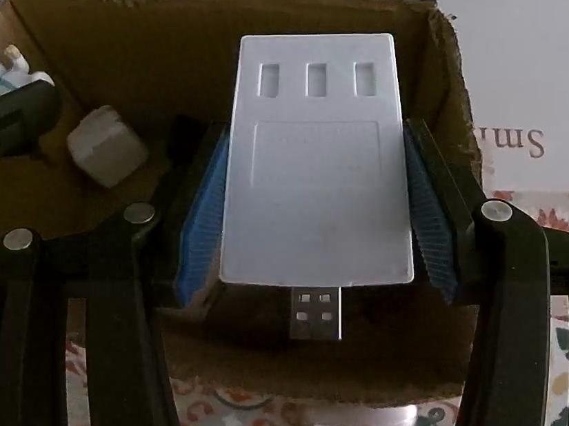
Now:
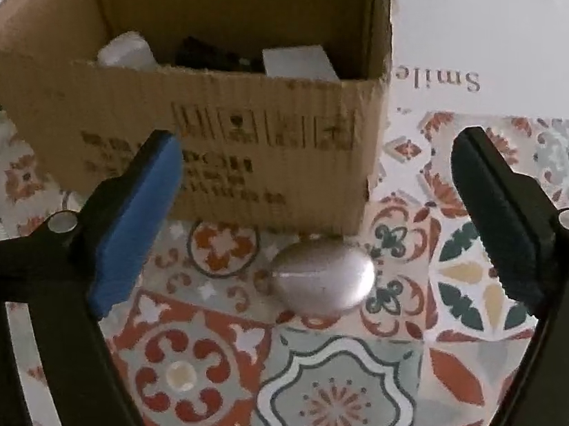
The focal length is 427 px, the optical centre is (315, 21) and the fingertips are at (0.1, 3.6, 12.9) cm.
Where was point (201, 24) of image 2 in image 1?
[192, 101]
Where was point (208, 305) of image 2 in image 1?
out of view
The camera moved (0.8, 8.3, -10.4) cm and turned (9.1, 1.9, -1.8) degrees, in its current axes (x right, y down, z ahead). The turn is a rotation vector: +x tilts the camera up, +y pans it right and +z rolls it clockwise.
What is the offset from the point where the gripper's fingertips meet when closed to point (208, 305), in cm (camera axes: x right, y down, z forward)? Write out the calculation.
Same point in image 1: out of view, so can't triangulate
Estimated depth ≈ 21.8 cm
Right of the camera ≈ -6.7 cm
Down from the camera ≈ 17.8 cm
Offset = (right, down, depth) - fingertips = (-6.7, 17.8, 21.8) - (0.1, 3.6, 12.9) = (-6.8, 14.2, 8.9) cm
If I closed now, would that point be between the fingertips? no
